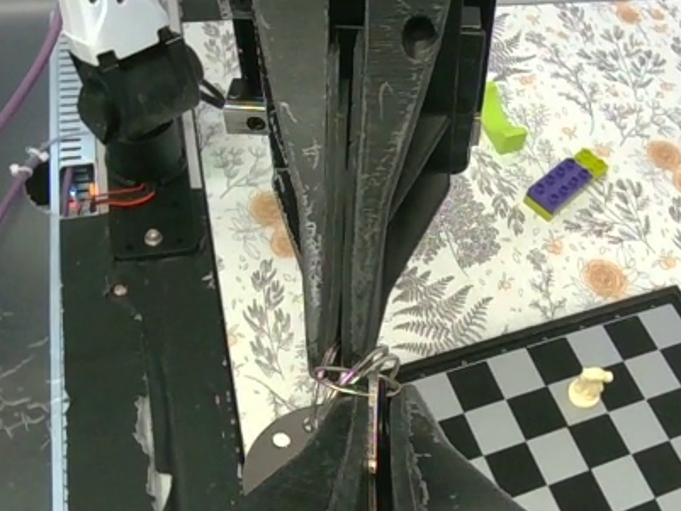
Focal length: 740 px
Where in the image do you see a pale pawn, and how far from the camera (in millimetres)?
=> (x=586, y=384), 540 mm
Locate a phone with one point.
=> No phone in view.
